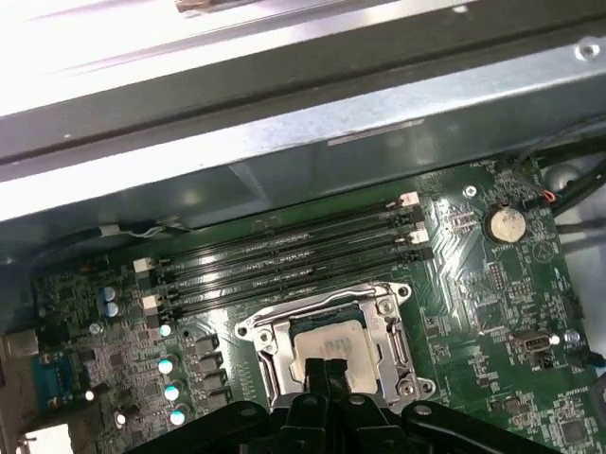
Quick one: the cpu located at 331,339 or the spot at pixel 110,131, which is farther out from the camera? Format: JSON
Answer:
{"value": "cpu located at 331,339"}
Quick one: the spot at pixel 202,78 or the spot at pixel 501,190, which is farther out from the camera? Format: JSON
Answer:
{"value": "spot at pixel 501,190"}
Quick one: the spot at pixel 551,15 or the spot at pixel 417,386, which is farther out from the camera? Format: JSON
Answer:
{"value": "spot at pixel 417,386"}
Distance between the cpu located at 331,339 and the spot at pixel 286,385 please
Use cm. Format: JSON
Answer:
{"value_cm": 3.6}
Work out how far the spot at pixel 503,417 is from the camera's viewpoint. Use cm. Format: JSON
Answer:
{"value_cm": 21.1}
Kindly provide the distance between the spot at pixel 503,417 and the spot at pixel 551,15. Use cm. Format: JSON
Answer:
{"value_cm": 21.5}
